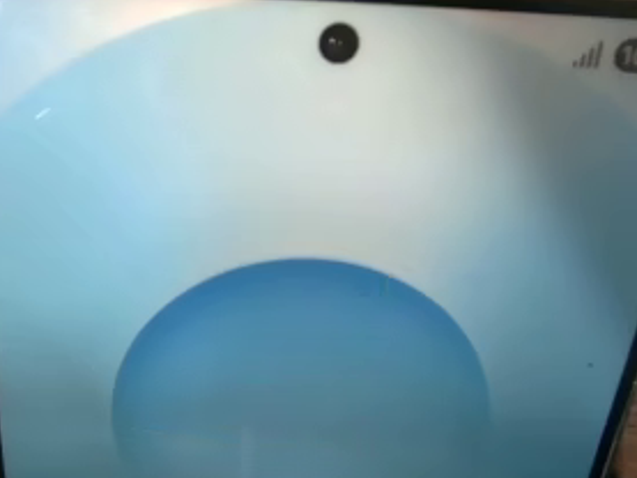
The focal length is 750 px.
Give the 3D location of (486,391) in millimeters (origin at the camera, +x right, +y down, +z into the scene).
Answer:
(18, 17, 82)

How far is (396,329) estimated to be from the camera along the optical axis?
0.256 ft

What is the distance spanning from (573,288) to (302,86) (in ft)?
0.11

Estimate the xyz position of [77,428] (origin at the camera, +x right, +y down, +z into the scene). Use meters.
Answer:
(-0.027, 0.021, 0.080)

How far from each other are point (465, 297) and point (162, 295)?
3.1 cm

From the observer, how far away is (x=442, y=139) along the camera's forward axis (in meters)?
0.07

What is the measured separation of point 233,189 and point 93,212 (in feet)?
0.04

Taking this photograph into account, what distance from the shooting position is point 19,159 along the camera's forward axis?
67 mm

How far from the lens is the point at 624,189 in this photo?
2.93 inches

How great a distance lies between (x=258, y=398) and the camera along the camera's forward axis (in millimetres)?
80

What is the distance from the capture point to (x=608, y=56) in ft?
0.23

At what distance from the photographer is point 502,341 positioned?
80 millimetres

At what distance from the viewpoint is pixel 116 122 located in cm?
6.7

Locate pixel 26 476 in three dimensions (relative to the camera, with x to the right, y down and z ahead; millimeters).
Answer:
(-34, 27, 82)

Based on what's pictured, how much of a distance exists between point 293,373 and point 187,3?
0.04 metres

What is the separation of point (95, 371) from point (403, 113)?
1.62 inches

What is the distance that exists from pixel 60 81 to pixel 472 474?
6.2 cm

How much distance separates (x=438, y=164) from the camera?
2.80 inches
